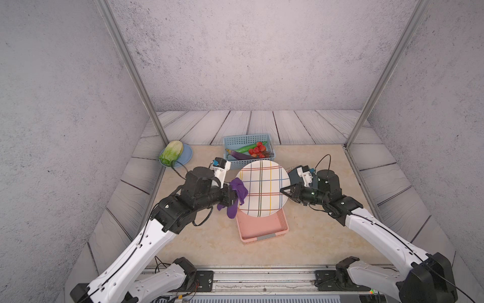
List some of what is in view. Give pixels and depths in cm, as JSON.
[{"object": "green cucumber", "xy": [243, 150], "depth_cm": 118.4}]
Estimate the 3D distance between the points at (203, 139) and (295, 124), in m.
0.59
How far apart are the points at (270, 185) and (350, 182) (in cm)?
54.4
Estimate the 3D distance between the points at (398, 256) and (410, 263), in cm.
2.3
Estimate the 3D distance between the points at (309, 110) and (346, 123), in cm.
26.6
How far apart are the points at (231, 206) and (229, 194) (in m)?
0.04
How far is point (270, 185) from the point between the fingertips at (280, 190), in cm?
4.7
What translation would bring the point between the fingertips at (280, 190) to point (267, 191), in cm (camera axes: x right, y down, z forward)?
-5.4, 0.7, 1.7
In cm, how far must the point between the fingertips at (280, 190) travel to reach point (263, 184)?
8.0
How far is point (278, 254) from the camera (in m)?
0.82
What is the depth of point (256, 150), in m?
1.14
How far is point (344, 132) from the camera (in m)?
1.21
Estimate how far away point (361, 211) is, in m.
0.55
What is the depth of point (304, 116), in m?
1.11
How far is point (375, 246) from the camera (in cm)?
49.5
